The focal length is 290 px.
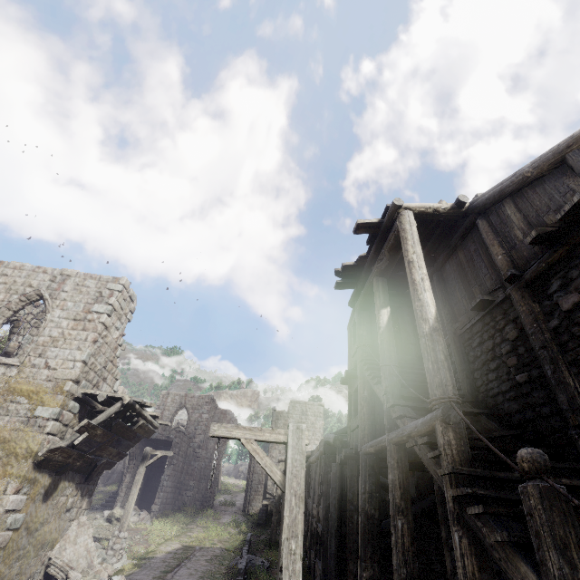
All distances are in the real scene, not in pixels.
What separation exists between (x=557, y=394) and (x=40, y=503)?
15.0m

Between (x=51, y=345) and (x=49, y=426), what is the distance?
307 centimetres

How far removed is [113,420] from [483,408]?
12.6 m

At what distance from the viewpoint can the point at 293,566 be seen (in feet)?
12.2

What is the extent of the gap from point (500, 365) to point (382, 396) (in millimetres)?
2695

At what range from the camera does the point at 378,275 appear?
931cm

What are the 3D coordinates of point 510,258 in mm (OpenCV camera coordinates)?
(5006, -709, 6578)

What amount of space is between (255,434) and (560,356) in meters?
5.45

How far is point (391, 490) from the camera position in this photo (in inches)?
238

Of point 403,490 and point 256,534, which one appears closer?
point 403,490

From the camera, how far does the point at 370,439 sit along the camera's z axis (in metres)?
8.52

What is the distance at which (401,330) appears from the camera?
1104 cm

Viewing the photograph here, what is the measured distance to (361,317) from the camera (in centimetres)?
1097

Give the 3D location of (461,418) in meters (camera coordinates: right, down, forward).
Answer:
(2.72, 2.03, 4.60)

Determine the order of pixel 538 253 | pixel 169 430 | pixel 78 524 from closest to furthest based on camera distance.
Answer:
pixel 538 253, pixel 78 524, pixel 169 430

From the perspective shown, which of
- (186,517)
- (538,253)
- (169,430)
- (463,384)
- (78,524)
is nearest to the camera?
(538,253)

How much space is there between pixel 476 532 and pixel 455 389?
1906 mm

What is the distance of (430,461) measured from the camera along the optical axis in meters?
4.84

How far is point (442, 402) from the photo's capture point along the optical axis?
4695 millimetres

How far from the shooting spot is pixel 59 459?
9.98 m

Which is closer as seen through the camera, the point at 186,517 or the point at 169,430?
the point at 186,517

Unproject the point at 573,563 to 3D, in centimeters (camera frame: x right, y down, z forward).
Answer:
(249, 240, 255)
